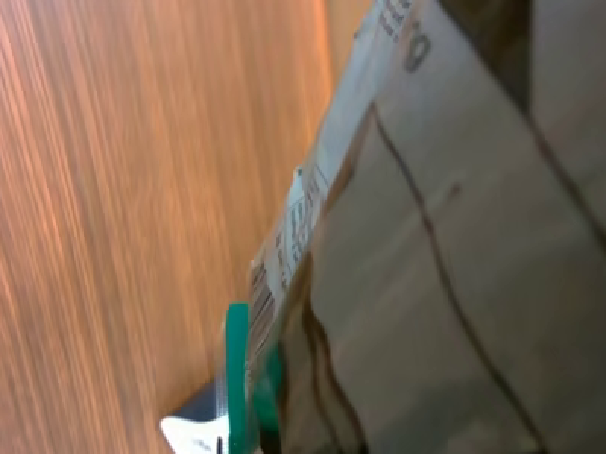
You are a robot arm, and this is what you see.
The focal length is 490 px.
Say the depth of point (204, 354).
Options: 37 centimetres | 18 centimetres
37 centimetres
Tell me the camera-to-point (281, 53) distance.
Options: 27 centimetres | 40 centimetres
40 centimetres
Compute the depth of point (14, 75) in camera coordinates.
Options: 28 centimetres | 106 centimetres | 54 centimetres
28 centimetres
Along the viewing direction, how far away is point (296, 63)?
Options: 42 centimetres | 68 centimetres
42 centimetres
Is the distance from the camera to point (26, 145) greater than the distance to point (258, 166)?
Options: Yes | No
No
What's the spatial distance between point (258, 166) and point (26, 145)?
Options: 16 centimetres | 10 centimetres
16 centimetres
